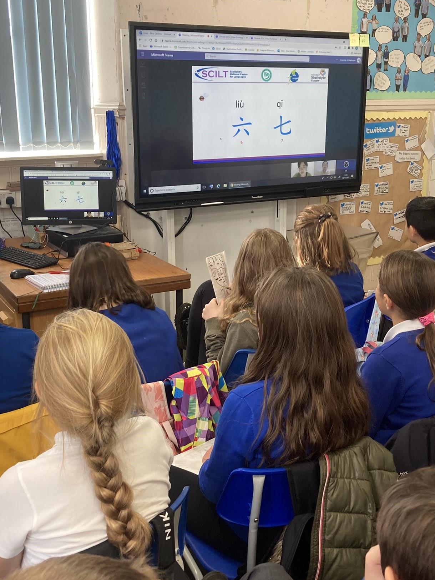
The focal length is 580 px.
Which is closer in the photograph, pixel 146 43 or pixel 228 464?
pixel 228 464

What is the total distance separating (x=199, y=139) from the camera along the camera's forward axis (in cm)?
339

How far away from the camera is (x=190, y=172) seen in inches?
134

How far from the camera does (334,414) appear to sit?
1.33 metres

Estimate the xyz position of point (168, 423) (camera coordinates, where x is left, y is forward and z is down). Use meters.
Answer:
(0.14, 1.72, 0.39)

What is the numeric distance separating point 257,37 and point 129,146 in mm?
1007

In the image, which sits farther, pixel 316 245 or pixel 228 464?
pixel 316 245

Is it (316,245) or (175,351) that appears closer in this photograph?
(175,351)

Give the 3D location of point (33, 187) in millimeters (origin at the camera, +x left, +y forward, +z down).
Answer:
(948, 2974, -524)

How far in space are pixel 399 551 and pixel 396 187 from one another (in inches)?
152

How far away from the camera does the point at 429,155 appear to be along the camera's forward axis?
14.3 ft

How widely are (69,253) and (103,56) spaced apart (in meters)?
1.13

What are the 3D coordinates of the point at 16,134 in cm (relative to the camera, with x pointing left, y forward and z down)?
(108, 311, -84)

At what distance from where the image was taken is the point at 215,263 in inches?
94.3

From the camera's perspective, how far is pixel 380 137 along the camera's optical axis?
4141 mm

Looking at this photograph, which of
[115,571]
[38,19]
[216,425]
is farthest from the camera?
[38,19]

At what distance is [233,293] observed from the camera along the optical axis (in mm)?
2167

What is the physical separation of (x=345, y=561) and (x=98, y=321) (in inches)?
26.8

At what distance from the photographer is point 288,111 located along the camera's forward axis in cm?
363

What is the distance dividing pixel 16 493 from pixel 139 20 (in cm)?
290

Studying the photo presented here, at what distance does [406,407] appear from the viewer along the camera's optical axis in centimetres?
164

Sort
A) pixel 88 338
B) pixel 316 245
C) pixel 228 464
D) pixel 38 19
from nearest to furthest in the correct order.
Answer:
pixel 88 338
pixel 228 464
pixel 316 245
pixel 38 19

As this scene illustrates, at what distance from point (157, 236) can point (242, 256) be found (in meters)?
1.50
